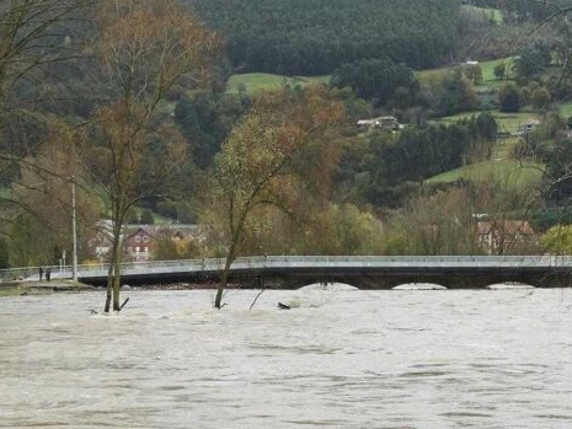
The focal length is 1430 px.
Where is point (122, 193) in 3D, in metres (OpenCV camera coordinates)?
(-5.14, -0.65, 45.01)

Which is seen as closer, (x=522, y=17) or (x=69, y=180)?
(x=522, y=17)

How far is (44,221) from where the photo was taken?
155 feet

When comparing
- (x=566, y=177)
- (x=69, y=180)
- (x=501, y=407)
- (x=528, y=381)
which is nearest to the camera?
(x=566, y=177)

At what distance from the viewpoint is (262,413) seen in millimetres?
19096

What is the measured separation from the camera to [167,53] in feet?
152

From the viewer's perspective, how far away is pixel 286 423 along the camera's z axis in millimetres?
18014

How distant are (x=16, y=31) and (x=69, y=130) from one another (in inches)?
174

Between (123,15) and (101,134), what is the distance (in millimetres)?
7278

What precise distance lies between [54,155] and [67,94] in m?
11.8

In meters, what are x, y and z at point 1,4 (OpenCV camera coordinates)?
(-9.77, -7.22, 49.54)

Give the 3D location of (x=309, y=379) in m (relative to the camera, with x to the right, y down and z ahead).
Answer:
(0.40, 2.82, 24.35)

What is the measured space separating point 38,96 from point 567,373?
28.0 metres

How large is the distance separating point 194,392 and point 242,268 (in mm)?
57470

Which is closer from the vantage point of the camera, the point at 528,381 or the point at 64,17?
the point at 528,381

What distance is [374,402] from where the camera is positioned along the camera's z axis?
20.5 meters

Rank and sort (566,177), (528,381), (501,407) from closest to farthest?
(566,177) → (501,407) → (528,381)

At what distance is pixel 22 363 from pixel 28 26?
79.0 ft

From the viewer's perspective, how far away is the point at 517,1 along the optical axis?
10001 millimetres

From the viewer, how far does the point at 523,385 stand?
2269cm

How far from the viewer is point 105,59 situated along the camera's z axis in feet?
151

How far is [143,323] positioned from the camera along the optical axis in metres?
42.0
